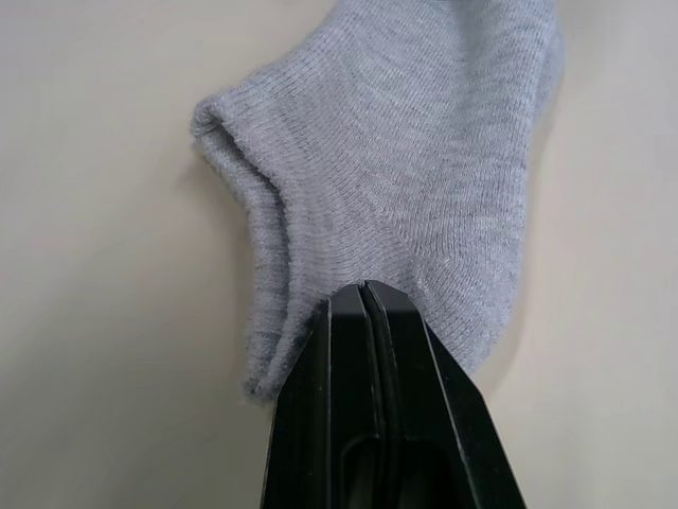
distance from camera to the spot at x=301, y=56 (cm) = 11
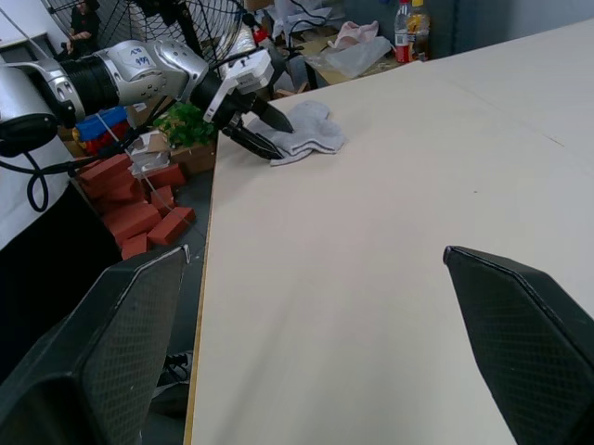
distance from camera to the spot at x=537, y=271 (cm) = 8
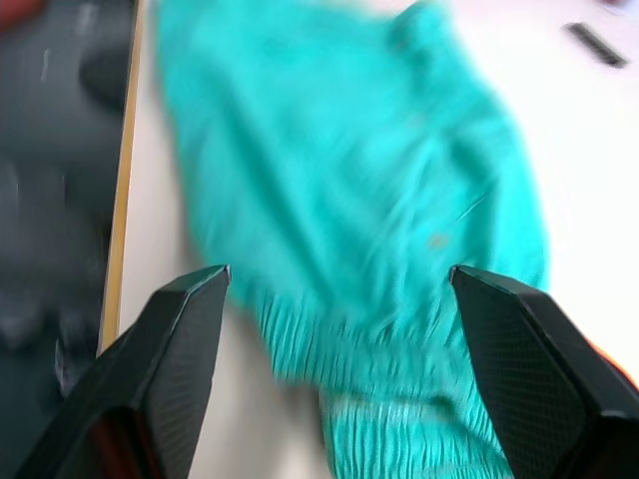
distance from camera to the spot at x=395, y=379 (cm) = 14
